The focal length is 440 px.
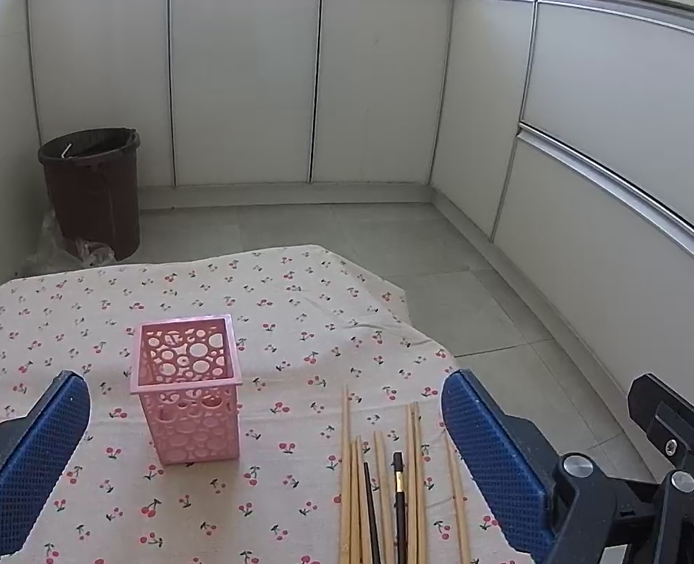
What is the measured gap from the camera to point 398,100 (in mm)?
1207

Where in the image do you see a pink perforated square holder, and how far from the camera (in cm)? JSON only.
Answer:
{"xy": [189, 388], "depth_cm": 26.8}

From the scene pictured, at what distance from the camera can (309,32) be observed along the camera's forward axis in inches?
40.35

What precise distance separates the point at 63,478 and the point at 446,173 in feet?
4.099

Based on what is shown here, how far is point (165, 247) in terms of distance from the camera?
1.065 metres

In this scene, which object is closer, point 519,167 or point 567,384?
point 567,384

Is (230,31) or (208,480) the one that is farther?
(230,31)

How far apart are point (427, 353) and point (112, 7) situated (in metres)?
1.078

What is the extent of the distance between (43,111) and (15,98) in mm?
140

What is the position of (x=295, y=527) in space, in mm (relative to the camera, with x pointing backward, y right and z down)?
(-293, -31, 187)

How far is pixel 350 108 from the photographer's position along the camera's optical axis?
118.3 centimetres

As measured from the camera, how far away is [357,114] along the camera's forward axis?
47.30 inches

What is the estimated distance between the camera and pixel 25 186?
87.6cm

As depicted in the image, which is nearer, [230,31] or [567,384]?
[567,384]

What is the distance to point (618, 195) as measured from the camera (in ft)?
2.234

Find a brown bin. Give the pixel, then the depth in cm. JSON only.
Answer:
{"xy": [92, 190], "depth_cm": 83.2}

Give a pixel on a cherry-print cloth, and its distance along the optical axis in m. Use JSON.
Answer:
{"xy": [127, 536], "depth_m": 0.254}

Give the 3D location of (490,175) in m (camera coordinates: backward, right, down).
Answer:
(-1.077, 0.384, -0.268)

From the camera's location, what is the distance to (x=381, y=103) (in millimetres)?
1200

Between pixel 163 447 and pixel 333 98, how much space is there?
1.077m
